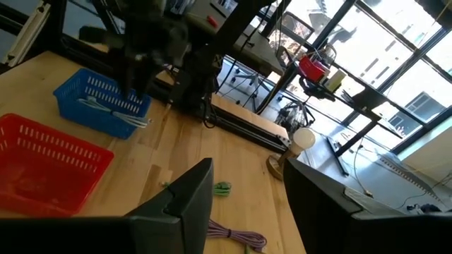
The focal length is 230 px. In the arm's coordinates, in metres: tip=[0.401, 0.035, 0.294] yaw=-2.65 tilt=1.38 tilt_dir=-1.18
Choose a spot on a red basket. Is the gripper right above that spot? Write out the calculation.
Red basket: pixel (54, 165)
Going straight down, the gripper lands: below the image
Gap right in the image ≈ -0.172 m
Gap up in the image ≈ 0.186 m
Image right, in the arm's axes = (cos(yaw), sin(yaw)) = (cos(-2.65), sin(-2.65)) = (-0.882, -0.472)
Image up, in the arm's axes = (-sin(yaw), cos(yaw)) = (0.472, -0.882)
Move = gap right × image right + gap up × image up = -0.172 × (-0.882, -0.472) + 0.186 × (0.472, -0.882) = (0.239, -0.083) m
New position = tip + move = (0.401, 0.035) + (0.239, -0.083) = (0.640, -0.048) m
Length of the move = √(0.239² + (-0.083)²) = 0.253 m
Lined up (within 0.02 m)? 0.253 ≥ 0.02, so no
